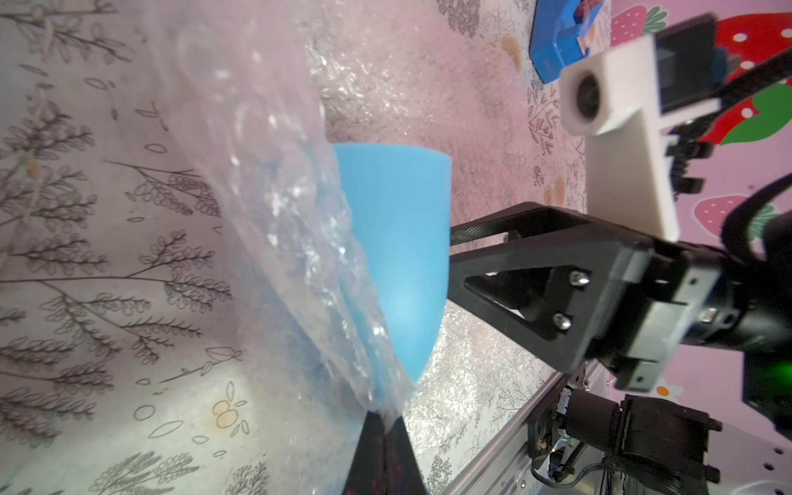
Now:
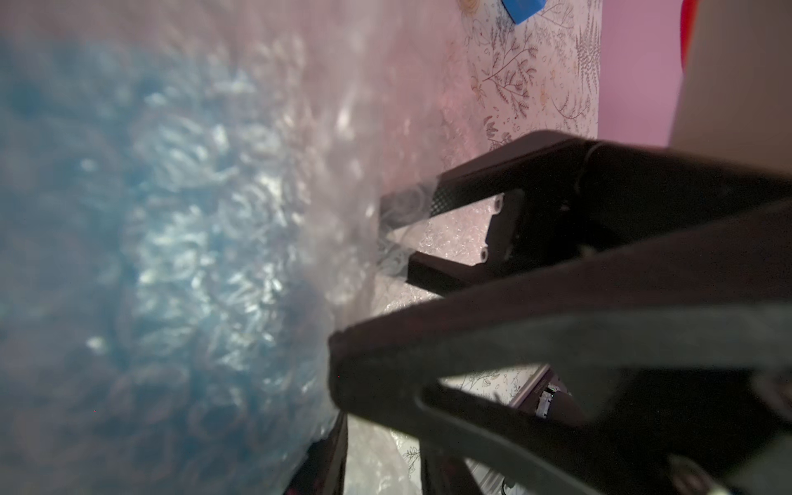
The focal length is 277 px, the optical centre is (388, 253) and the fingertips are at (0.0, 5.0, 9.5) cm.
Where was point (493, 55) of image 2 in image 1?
[529, 108]
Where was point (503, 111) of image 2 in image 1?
[534, 150]
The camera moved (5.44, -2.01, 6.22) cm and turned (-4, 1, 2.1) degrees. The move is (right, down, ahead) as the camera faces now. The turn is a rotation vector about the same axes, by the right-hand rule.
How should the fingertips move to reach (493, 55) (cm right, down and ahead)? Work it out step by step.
Same point in image 1: (529, 108)
Lens distortion: small
Corrected for the turn = (529, 108) rotated by (4, -1, -2.1) degrees = (523, 79)
Parallax in x = 523 − 493 = 30 px
Pixels from centre = 523 − 388 = 135 px
Depth = (focal length × move right − pixels from centre × move ahead) / parallax = (277 × 5.44 − 135 × 6.22) / 30 = (1506.88 − 839.7) / 30 = 667.18 / 30 = 22.2 cm
Right of the camera ≈ 8.5 cm
Down from the camera ≈ -14.9 cm
Offset = (right, down, depth) − fingertips = (8.5, -14.9, 22.2) − (0.0, 5.0, 9.5) = (8.5, -19.9, 12.7) cm
Between the fingers? no
